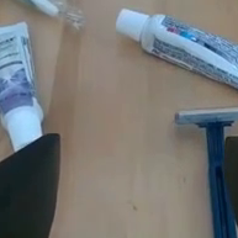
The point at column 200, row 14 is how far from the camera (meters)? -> 0.273
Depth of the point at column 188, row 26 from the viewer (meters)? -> 0.242
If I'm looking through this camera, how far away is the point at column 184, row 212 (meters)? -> 0.199
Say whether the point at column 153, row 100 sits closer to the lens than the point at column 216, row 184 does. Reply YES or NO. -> NO
